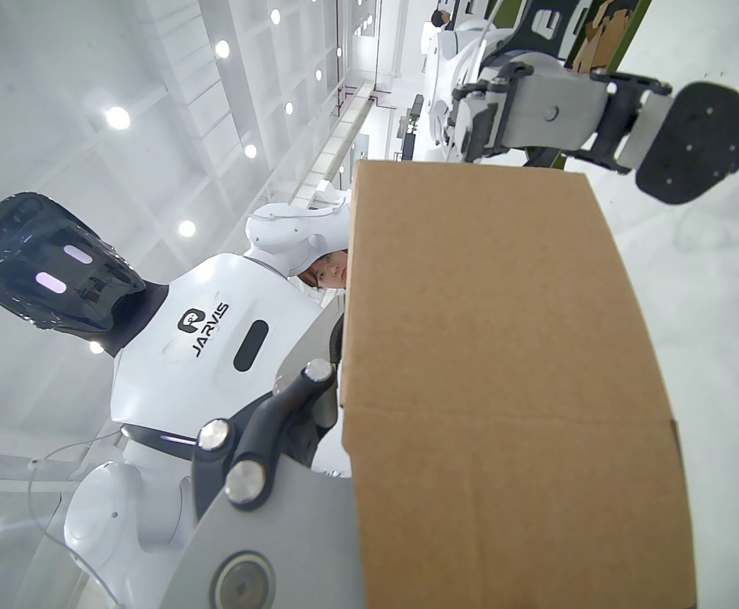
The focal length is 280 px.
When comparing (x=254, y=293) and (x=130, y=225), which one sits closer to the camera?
(x=254, y=293)

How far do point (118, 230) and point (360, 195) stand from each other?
4.915 metres

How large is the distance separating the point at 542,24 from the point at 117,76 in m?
5.024

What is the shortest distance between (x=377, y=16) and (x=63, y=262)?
8.180m

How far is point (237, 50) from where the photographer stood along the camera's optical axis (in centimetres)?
406.0

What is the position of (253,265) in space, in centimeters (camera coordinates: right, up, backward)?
(-17.0, 3.7, -42.1)

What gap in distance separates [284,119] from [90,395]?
5.599m

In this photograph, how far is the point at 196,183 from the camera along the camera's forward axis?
4.377m

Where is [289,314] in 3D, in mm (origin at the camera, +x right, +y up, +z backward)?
(-108, -35, -395)

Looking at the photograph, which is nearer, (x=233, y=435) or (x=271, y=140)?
(x=233, y=435)

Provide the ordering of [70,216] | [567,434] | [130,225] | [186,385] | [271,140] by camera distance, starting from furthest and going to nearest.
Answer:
[271,140]
[130,225]
[70,216]
[186,385]
[567,434]

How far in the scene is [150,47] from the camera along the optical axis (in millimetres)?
3309

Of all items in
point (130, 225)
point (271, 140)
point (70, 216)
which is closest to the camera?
point (70, 216)

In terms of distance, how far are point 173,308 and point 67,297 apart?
0.518 ft

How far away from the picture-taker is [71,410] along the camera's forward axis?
126.86 inches

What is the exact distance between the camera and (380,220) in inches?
3.21

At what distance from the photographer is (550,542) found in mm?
46

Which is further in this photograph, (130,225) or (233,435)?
(130,225)

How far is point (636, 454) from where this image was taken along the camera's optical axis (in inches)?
2.03

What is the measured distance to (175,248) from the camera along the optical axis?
167.46 inches

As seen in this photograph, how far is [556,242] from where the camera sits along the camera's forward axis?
0.079 m

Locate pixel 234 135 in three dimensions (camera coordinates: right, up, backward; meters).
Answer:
(-2.236, 2.652, -4.604)

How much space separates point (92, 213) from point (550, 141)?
484.0 cm
